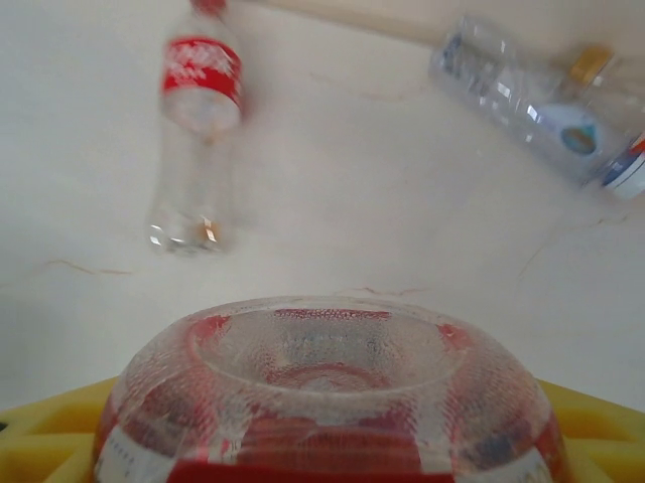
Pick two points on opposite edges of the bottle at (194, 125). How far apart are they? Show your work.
Real size ≈ 6.6 cm
Edge pixels: (162, 122), (234, 129)
Apparent size = sqrt((234 - 162)^2 + (129 - 122)^2) = 72 px
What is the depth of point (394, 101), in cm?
34.5
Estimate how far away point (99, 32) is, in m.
0.380
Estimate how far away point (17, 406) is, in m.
0.293
